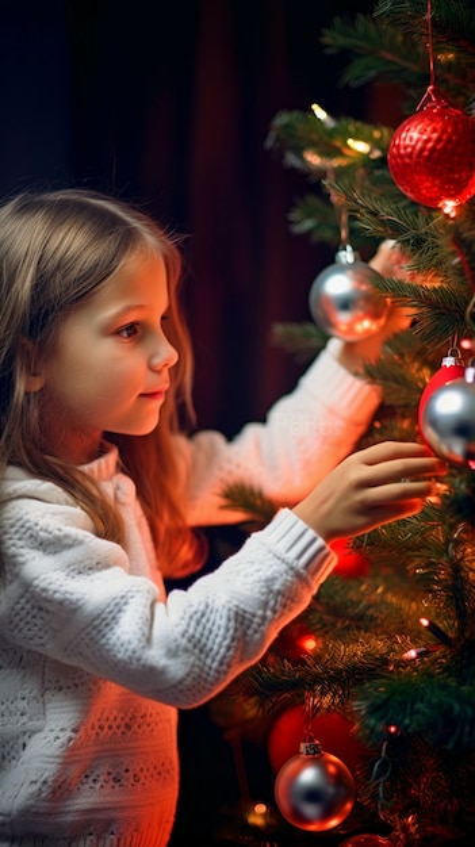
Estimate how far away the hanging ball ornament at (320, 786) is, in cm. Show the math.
Opposite edges: (315, 741), (315, 833)
True size ≈ 8.7 cm
Size in the image = 833 - 741 = 92 px
Focal length ≈ 920 px
Distance from the camera = focal length · true size / size in the image = 920 · 8.7 / 92 = 87.0 cm
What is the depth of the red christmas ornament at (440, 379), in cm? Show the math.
Opposite edges: (459, 352), (418, 427)
True size ≈ 7.3 cm
Size in the image = √((459 - 418)² + (427 - 352)²) = 85 px
Distance from the camera = focal length · true size / size in the image = 920 · 7.3 / 85 = 79.0 cm
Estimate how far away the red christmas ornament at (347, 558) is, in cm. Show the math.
Opposite edges: (348, 538), (348, 578)
True size ≈ 4.6 cm
Size in the image = 578 - 538 = 40 px
Distance from the camera = focal length · true size / size in the image = 920 · 4.6 / 40 = 105.8 cm
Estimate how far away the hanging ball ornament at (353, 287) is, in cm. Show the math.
Opposite edges: (320, 272), (379, 330)
True size ≈ 9.5 cm
Size in the image = √((379 - 320)² + (330 - 272)²) = 83 px
Distance from the camera = focal length · true size / size in the image = 920 · 9.5 / 83 = 105.3 cm
